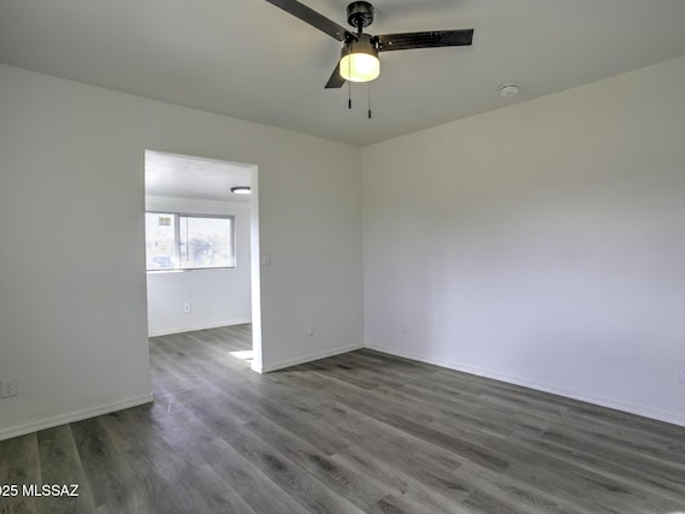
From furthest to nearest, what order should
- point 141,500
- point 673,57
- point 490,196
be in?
point 490,196 → point 673,57 → point 141,500

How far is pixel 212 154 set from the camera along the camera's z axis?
3.57 metres

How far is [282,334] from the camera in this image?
406 cm

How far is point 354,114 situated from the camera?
3.60 metres

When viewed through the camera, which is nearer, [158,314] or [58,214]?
[58,214]

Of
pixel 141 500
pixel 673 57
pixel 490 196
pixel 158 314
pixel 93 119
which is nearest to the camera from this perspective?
pixel 141 500

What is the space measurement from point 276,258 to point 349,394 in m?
1.58

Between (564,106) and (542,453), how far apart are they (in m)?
2.63

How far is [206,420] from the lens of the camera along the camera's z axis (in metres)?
2.86

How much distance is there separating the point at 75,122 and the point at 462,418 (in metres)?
3.65

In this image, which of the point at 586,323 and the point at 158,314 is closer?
the point at 586,323

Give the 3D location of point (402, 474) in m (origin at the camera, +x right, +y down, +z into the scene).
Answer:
(0.34, 1.23, 2.11)

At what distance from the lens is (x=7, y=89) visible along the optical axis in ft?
8.79

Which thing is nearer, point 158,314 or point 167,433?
point 167,433

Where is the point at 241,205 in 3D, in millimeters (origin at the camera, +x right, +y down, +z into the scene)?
(-1817, -935, 6904)

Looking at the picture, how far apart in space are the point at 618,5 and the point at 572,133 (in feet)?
3.85

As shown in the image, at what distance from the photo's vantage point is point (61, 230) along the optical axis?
2.88 metres

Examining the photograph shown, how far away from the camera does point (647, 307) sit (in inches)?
105

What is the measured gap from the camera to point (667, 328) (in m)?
2.57

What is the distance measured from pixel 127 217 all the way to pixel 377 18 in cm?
243

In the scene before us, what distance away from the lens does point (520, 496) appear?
74.5 inches

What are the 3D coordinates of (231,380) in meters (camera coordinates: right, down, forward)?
(-1.06, 1.20, 3.69)

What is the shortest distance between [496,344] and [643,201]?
5.52ft
